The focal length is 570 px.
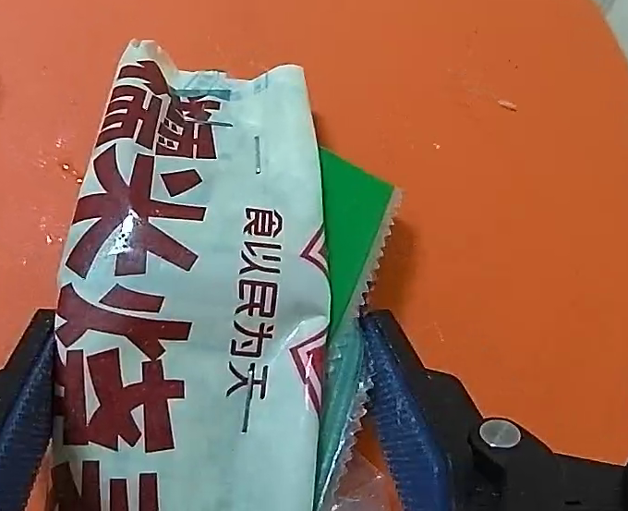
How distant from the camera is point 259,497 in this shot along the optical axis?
95mm

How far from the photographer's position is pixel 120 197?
0.343ft

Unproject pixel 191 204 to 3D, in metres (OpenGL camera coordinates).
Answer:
(-0.024, 0.010, -0.108)

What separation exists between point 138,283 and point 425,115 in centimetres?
10.9

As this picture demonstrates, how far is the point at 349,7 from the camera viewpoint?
187 millimetres

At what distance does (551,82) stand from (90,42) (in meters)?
0.16

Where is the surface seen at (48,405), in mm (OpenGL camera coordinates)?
(-47, -28, -93)

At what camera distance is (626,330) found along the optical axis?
5.96 inches

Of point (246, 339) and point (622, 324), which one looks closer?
point (246, 339)

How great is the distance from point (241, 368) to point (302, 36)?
0.395 ft

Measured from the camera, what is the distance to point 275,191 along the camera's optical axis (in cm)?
11.5

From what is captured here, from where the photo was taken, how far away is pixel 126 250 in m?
0.10

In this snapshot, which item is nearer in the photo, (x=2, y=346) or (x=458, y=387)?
(x=458, y=387)

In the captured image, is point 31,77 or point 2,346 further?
point 31,77

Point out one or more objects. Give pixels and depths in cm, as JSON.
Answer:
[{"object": "white paper bag", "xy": [188, 323], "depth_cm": 10.0}, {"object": "green wrapper", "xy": [355, 231], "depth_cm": 11.9}]

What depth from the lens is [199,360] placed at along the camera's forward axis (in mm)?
99

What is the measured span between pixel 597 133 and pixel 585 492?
143mm

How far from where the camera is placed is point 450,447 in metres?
0.08
